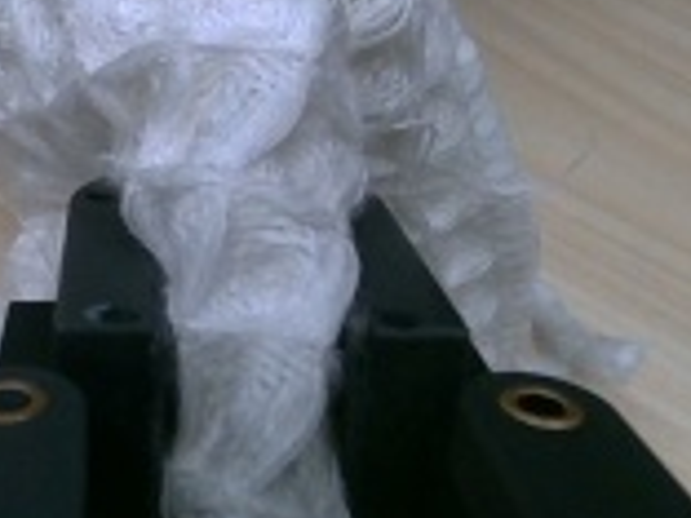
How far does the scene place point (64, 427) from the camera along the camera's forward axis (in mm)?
66

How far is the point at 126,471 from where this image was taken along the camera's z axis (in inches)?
3.11

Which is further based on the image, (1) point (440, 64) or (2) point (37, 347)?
(1) point (440, 64)

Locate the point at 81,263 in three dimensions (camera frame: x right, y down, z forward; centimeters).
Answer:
(-2.3, 0.1, 8.3)

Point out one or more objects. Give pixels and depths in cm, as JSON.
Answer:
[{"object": "white cloth", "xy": [183, 46], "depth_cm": 8.6}]

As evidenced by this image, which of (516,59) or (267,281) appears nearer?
(267,281)

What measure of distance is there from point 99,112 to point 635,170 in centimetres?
14.5

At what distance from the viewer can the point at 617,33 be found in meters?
0.233

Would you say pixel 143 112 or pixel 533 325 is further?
pixel 533 325

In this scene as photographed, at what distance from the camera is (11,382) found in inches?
2.73

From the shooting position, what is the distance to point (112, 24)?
8.7 centimetres

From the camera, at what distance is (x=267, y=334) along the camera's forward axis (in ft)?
0.272

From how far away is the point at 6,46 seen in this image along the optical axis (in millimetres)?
94

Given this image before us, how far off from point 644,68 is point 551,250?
0.189 ft

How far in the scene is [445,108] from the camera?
0.117m

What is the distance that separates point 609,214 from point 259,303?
13.3 centimetres

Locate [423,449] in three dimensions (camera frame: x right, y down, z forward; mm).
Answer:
(6, 15, 82)
